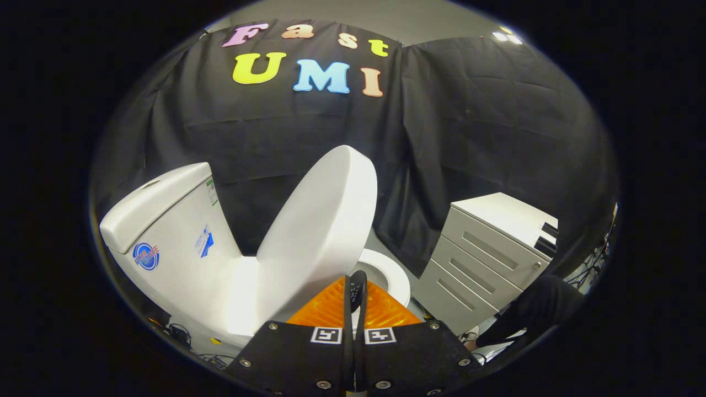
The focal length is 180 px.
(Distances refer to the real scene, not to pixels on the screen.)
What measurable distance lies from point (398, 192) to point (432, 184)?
10.37 inches

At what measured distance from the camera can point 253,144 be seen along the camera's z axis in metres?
0.76

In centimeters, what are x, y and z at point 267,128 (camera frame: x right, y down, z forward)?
(-46.2, -45.6, 77.0)

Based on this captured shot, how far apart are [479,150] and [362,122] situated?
2.405 feet

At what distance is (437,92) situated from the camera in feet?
3.02

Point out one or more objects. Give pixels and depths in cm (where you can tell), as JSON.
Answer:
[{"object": "smooth white oval toilet lid", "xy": [325, 215]}, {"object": "black cloth wall", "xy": [475, 127], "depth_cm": 77.4}, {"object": "pale grey metal cabinet", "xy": [486, 259], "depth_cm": 37.3}, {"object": "white ceramic toilet", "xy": [182, 275]}]

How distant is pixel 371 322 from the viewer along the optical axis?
0.262ft

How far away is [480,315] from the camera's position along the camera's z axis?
1.149ft

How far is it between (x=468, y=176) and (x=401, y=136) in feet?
1.81

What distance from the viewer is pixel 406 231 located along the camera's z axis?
114.2 cm

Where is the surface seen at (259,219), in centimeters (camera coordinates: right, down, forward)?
(-55.7, 9.1, 92.2)

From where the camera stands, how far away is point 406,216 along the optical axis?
1.16 metres

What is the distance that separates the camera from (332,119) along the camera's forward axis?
0.93m

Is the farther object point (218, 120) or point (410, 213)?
point (410, 213)

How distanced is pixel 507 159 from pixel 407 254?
86.3cm

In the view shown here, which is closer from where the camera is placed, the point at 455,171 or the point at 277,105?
the point at 277,105

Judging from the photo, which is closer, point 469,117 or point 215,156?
point 215,156

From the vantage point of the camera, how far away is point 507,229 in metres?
0.33
